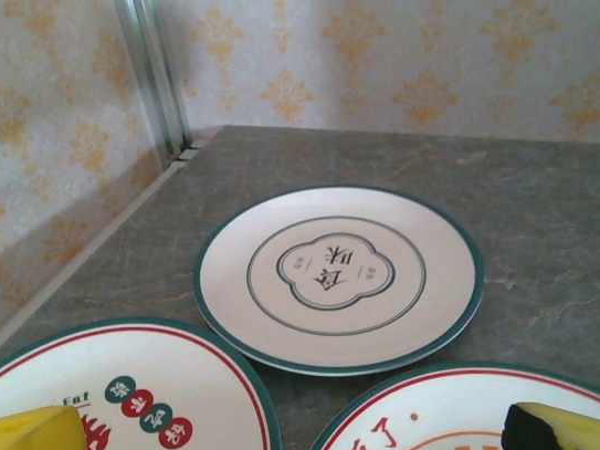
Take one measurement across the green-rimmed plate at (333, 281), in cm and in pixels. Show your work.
True size: about 17.6 cm
Edge pixels: (195, 280), (482, 280)
Size in the image = 482 - 195 = 287 px
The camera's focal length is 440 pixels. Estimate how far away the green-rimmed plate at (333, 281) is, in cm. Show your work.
Distance from the camera = focal length * true size / size in the image = 440 * 17.6 / 287 = 27.0 cm
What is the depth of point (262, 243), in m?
0.319
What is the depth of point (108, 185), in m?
0.457
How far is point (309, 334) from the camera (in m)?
0.251
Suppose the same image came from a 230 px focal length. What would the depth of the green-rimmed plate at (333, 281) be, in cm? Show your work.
Distance from the camera = focal length * true size / size in the image = 230 * 17.6 / 287 = 14.1 cm
